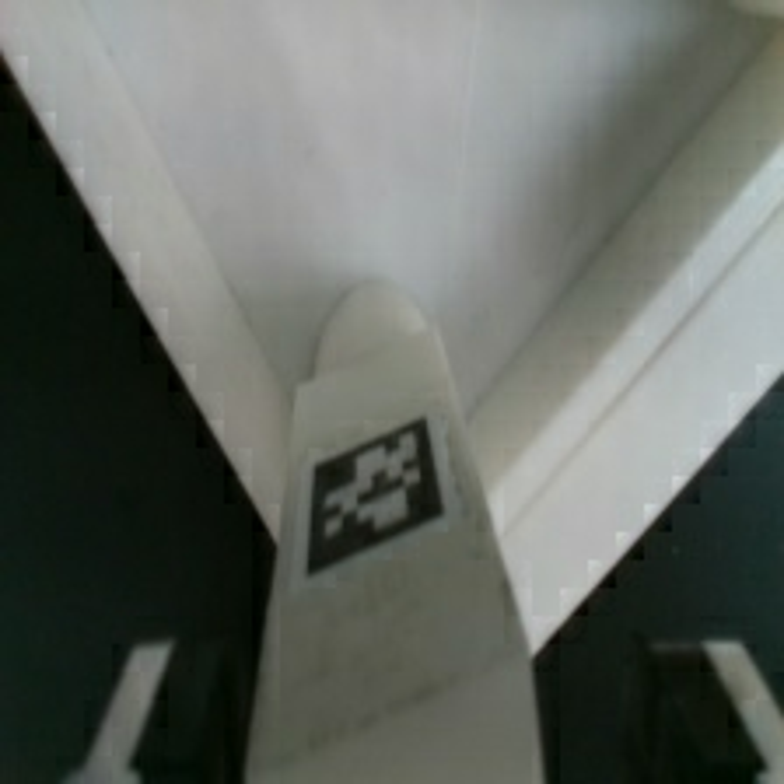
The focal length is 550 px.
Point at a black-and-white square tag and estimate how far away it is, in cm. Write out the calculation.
Pixel: (372, 495)
Endpoints: (310, 521), (434, 466)
Size in pixels = sqrt((434 - 310)^2 + (521 - 466)^2) = 136 px
Real size ≈ 2.0 cm
Depth = focal length * real size / size in pixels = 550 * 2.0 / 136 = 8.1 cm
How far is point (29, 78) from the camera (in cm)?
10.0
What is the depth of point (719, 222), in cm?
11.8
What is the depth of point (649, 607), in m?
0.17
